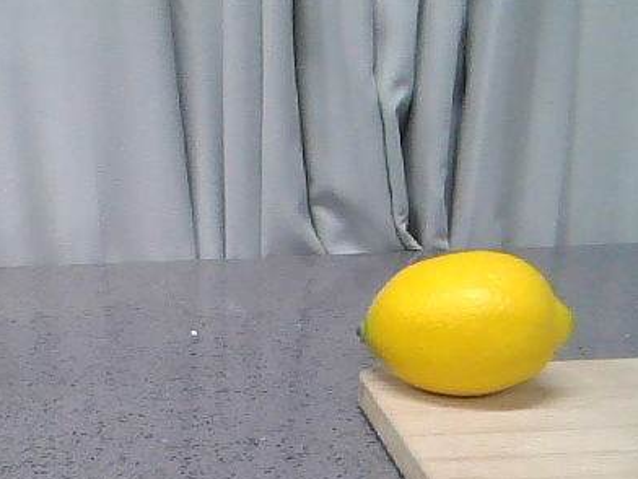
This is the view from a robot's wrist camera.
What's the distance to the lemon from the camera position, in centimeters? Answer: 34.5
The lemon width, in centimeters? Answer: 7.4
